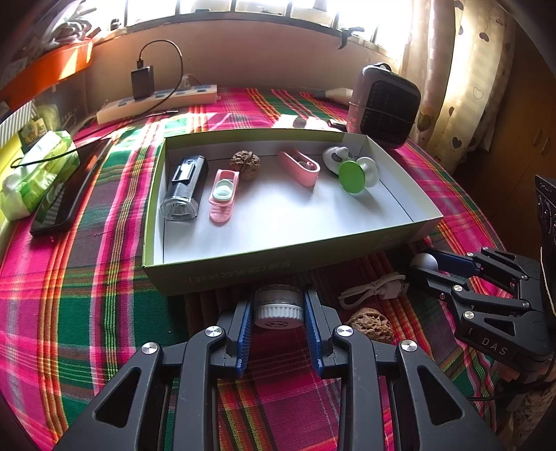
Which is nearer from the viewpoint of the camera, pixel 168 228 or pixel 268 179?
pixel 168 228

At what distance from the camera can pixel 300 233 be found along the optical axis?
0.165m

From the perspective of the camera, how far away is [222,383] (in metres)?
0.094

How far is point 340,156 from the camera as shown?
21.5 centimetres

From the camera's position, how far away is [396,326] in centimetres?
12.8

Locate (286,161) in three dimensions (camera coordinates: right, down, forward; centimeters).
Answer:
(0.8, -7.5, 20.5)

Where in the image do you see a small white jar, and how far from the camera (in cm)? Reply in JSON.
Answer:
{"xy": [277, 309], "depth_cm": 10.2}

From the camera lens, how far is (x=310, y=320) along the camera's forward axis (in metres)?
0.090

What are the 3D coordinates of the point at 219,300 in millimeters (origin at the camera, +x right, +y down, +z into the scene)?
(-36, 40, 123)

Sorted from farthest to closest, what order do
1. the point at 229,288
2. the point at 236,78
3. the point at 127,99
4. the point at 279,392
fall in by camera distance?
the point at 236,78, the point at 127,99, the point at 229,288, the point at 279,392

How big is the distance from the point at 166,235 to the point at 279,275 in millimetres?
86

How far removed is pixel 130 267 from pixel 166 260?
30mm

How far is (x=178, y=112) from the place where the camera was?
0.963ft

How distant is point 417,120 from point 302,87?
0.321 metres

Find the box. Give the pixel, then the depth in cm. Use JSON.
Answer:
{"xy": [243, 274], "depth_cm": 12.0}

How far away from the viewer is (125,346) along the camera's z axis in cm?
9.2

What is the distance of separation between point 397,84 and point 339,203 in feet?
0.746

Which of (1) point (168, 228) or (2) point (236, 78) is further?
(2) point (236, 78)

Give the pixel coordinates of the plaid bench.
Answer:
(87, 305)

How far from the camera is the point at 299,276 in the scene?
0.469 feet
